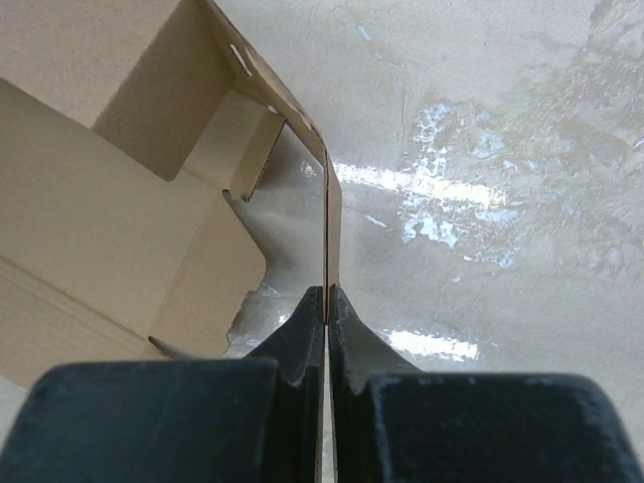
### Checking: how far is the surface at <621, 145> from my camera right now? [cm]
20.7 cm

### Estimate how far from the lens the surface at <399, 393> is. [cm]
3.2 cm

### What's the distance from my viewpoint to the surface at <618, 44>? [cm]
20.4 cm

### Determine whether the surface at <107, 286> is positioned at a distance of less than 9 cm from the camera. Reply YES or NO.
NO

